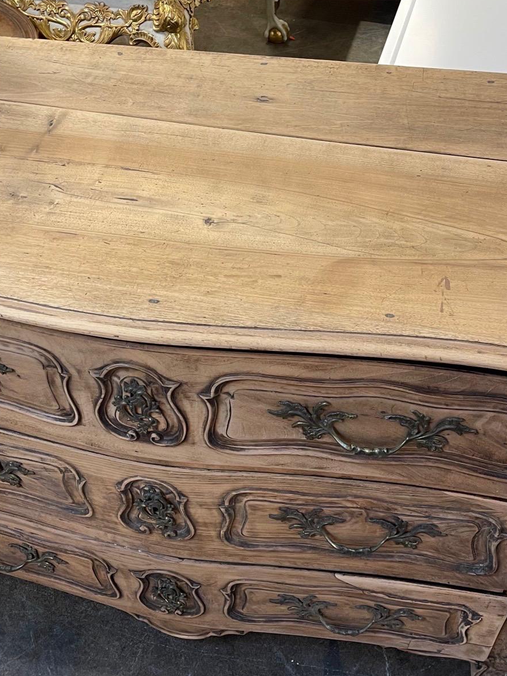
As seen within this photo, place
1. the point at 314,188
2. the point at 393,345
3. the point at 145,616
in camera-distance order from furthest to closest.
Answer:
the point at 145,616 > the point at 314,188 > the point at 393,345

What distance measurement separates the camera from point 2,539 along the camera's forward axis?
1.40 meters

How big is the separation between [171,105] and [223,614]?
0.82m

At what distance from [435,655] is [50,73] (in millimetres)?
1092

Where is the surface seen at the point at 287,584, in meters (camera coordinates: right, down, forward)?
(0.05, 0.38, 1.28)

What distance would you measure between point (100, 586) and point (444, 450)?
0.71 m

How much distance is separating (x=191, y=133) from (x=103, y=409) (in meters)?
0.38

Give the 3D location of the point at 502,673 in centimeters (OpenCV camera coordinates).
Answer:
(43, 58, 145)

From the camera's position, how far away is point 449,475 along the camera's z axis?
102cm

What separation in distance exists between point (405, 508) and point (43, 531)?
0.59m

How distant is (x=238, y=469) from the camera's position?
1085mm

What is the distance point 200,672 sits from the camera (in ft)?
5.03

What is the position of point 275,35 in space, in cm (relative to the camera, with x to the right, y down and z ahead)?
(8, -111, 305)

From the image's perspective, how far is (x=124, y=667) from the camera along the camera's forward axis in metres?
1.54

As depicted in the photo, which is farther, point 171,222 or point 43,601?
point 43,601

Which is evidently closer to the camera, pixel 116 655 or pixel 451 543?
pixel 451 543

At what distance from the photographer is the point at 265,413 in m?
0.99

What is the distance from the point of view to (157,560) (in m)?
1.29

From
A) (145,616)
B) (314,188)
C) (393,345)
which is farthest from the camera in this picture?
(145,616)

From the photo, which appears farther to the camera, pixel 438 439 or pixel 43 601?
pixel 43 601

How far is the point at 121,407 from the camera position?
3.37 feet

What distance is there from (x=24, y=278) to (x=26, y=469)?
0.40m

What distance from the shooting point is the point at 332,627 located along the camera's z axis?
4.47 ft
